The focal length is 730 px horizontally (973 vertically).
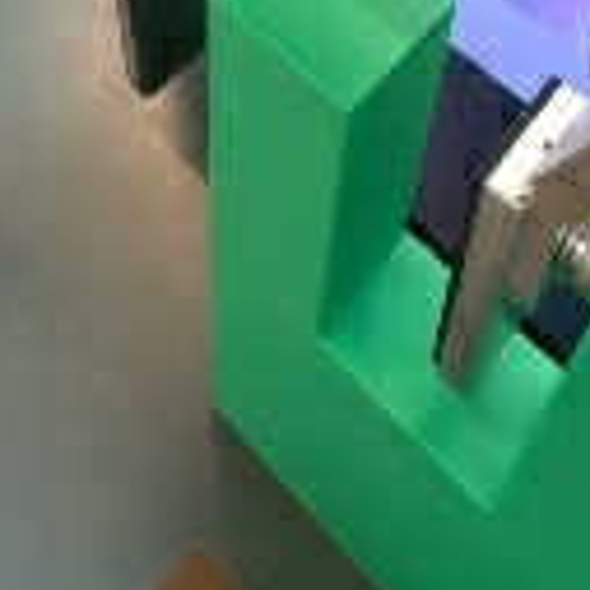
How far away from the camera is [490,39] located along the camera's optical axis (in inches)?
7.51

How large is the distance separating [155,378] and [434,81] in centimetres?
10.1

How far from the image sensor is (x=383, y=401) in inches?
5.75

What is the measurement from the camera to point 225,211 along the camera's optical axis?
0.148 m

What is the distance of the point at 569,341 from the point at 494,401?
0.070m

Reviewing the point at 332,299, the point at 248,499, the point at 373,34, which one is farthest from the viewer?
the point at 248,499

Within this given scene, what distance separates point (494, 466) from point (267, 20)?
0.075m

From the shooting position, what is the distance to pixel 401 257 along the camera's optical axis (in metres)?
0.158

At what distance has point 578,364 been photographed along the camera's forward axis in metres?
0.103

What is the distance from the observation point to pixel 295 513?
18.3 cm

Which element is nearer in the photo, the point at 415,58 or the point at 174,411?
the point at 415,58

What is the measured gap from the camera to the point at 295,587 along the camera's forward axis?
17.5 centimetres

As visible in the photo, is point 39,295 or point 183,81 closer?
point 39,295

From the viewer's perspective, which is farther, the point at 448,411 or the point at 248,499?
the point at 248,499

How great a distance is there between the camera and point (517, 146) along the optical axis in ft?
0.369

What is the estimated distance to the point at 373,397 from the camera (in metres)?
0.147

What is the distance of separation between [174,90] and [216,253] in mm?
104

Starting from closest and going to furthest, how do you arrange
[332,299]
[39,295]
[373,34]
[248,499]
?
1. [373,34]
2. [332,299]
3. [248,499]
4. [39,295]

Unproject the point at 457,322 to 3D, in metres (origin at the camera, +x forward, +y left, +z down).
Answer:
(0.133, -0.029, 0.004)

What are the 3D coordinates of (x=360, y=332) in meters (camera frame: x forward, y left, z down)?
(0.152, -0.013, 0.006)

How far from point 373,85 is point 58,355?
12.1 cm

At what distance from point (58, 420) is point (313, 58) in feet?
0.372

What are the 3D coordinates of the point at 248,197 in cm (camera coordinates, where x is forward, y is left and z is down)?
(13.9, 0.9, -1.4)
